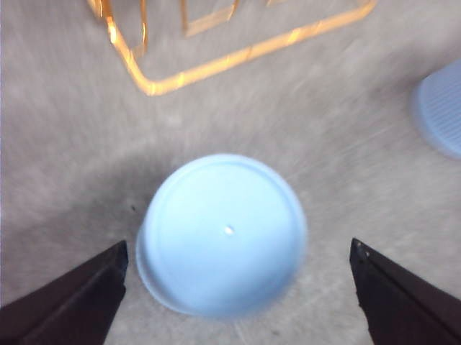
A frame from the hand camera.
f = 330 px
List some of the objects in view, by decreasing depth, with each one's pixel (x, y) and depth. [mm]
1. gold wire rack: [341, 16]; 294 mm
2. light blue plastic cup: [436, 100]; 268 mm
3. light blue plastic cup: [224, 236]; 113 mm

